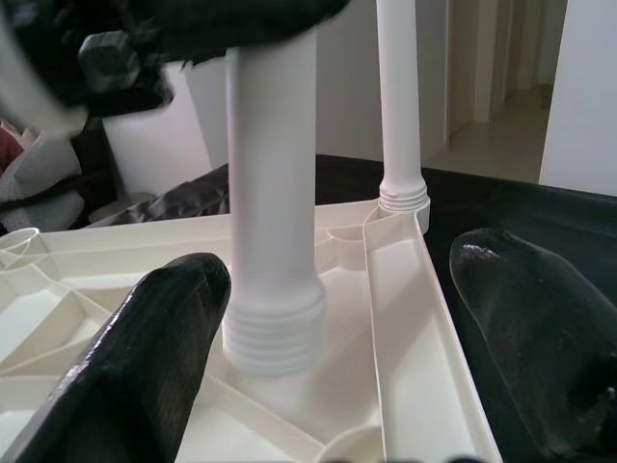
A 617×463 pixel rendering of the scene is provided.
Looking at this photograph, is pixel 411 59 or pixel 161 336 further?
pixel 411 59

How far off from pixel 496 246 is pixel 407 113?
0.978 feet

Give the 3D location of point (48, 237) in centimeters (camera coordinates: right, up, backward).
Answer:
(-29.2, -1.2, -43.8)

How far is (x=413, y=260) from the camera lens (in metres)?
0.357

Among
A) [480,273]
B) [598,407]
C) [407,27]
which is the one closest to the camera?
[598,407]

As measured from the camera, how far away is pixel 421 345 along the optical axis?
0.820ft

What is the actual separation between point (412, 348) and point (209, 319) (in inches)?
7.60

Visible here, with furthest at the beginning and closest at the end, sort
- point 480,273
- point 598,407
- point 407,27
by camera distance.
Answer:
point 407,27 > point 480,273 > point 598,407

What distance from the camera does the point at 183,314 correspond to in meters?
0.072

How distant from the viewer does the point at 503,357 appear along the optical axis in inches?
3.18

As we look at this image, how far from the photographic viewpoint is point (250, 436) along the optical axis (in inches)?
8.36

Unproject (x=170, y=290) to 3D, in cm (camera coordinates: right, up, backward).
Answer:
(-2.6, -1.2, -7.3)

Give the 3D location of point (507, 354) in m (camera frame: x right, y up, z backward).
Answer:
(0.040, -0.026, -0.079)

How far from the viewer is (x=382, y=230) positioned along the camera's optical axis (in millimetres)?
368

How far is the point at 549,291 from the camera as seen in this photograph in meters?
0.067

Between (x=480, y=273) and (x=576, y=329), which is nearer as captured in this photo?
(x=576, y=329)

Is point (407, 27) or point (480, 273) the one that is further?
point (407, 27)

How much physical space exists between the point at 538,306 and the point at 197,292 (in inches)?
2.52

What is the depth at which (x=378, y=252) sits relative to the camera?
373mm

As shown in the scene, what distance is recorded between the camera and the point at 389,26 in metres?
0.329

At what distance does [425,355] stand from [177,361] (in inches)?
8.16

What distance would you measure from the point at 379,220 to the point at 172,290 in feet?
1.006
